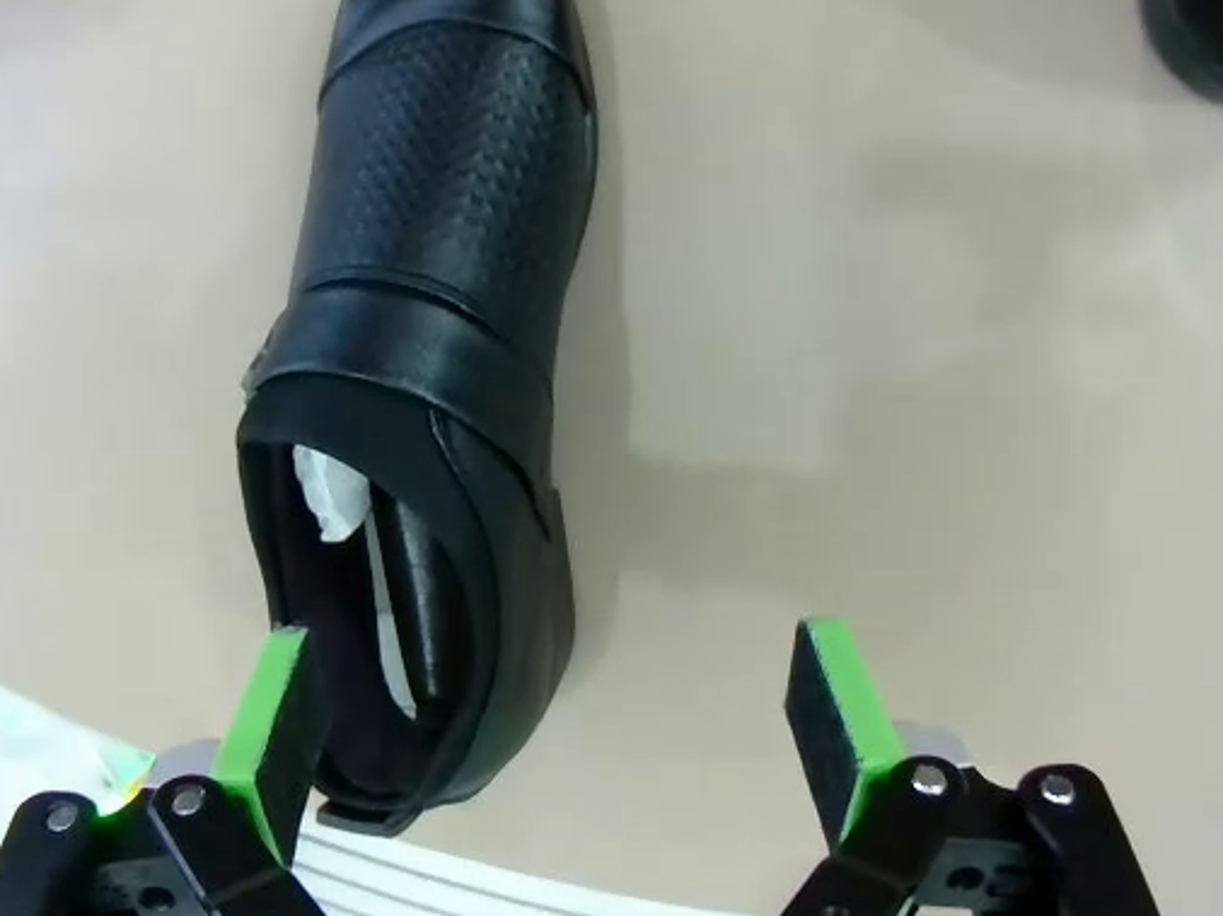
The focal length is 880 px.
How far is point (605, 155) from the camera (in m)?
0.254
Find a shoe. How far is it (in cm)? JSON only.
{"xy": [407, 358], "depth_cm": 19.3}
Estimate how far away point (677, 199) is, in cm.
25.0
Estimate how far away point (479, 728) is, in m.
0.207
